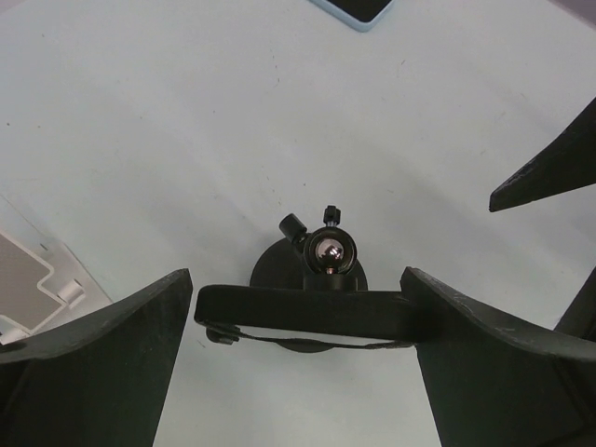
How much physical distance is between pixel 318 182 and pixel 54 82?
32.4 centimetres

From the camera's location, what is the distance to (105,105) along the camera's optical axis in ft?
1.333

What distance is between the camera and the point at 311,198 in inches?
15.07

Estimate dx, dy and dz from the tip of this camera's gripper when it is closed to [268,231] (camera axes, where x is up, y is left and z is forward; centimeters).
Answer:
(1.3, 3.1, 22.0)

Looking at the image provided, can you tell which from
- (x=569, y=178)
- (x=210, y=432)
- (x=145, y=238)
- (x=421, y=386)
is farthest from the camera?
(x=145, y=238)

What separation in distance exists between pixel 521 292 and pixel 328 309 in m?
0.330

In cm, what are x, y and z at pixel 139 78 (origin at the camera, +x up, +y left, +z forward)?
(17.2, 18.9, 42.0)

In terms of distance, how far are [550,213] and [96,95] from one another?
0.523 m

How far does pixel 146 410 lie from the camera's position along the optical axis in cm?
10.8

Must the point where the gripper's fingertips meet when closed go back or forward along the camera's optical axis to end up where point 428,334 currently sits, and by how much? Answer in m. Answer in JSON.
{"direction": "back", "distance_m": 0.030}

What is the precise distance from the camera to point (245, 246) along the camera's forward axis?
14.28 inches

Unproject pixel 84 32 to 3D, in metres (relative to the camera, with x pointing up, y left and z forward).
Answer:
(0.236, 0.263, 0.437)

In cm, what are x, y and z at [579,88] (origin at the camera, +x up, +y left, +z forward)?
(17.3, -34.7, 45.0)

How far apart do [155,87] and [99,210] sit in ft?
0.518

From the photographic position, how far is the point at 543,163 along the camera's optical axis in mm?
164

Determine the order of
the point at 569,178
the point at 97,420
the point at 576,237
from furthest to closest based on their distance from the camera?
1. the point at 576,237
2. the point at 569,178
3. the point at 97,420

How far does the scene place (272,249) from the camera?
1.165ft

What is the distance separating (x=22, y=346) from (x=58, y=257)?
1.039 ft

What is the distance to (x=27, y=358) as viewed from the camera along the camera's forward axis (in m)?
0.063

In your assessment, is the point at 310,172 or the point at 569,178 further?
the point at 310,172

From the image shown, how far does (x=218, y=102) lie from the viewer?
0.415 metres

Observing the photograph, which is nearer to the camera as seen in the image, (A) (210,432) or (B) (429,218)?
(A) (210,432)

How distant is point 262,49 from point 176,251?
26.6 centimetres

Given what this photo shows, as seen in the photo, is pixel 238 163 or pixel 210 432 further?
pixel 238 163

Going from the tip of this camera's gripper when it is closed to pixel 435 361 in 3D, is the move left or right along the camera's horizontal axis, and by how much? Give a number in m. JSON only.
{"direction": "right", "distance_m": 0.045}

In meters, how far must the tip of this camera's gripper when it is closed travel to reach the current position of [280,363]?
0.211

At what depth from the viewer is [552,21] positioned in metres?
0.483
